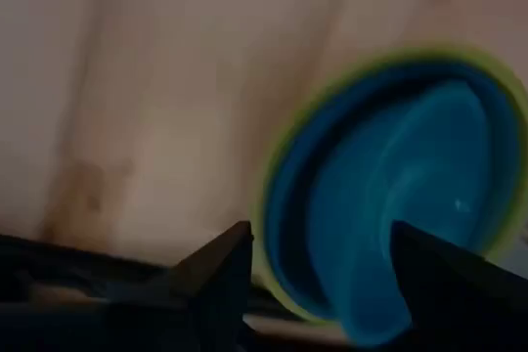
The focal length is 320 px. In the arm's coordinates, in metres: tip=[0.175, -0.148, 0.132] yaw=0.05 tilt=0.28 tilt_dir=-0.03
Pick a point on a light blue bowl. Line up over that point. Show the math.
Light blue bowl: at (296, 199)
Spot straight below the gripper: (284, 175)
Error right in the picture: about 0.007 m
Error up in the picture: about -0.016 m
Picture right, in the arm's axes = (cos(yaw), sin(yaw)) = (cos(0.05), sin(0.05)) = (0.999, 0.050)
Picture up, in the arm's axes = (-sin(yaw), cos(yaw)) = (-0.050, 0.999)
Move = error right * picture right + error up * picture up = 0.007 * (0.999, 0.050) + (-0.016) * (-0.050, 0.999) = (0.008, -0.016) m
Target = tip + move = (0.175, -0.148) + (0.008, -0.016) = (0.183, -0.164) m
Length of the move = sqrt(0.008^2 + (-0.016)^2) = 0.018 m
Lined up before moving (within 0.02 m)? 0.018 < 0.02, so yes
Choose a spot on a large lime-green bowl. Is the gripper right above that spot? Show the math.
Large lime-green bowl: at (524, 147)
Spot straight below the gripper: (284, 175)
Error right in the picture: about 0.148 m
Error up in the picture: about 0.006 m
Picture right, in the arm's axes = (cos(yaw), sin(yaw)) = (cos(0.05), sin(0.05)) = (0.999, 0.050)
Picture up, in the arm's axes = (-sin(yaw), cos(yaw)) = (-0.050, 0.999)
Move = error right * picture right + error up * picture up = 0.148 * (0.999, 0.050) + 0.006 * (-0.050, 0.999) = (0.148, 0.013) m
Target = tip + move = (0.175, -0.148) + (0.148, 0.013) = (0.323, -0.135) m
Length of the move = sqrt(0.148^2 + 0.013^2) = 0.149 m
Lined up (within 0.02 m)? 0.149 >= 0.02, so no
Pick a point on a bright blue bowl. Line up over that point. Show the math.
Bright blue bowl: at (411, 204)
Spot straight below the gripper: (284, 175)
Error right in the picture: about 0.077 m
Error up in the picture: about -0.026 m
Picture right, in the arm's axes = (cos(yaw), sin(yaw)) = (cos(0.05), sin(0.05)) = (0.999, 0.050)
Picture up, in the arm's axes = (-sin(yaw), cos(yaw)) = (-0.050, 0.999)
Move = error right * picture right + error up * picture up = 0.077 * (0.999, 0.050) + (-0.026) * (-0.050, 0.999) = (0.078, -0.022) m
Target = tip + move = (0.175, -0.148) + (0.078, -0.022) = (0.253, -0.170) m
Length of the move = sqrt(0.078^2 + (-0.022)^2) = 0.081 m
Lined up before moving (within 0.02 m)? 0.081 >= 0.02, so no
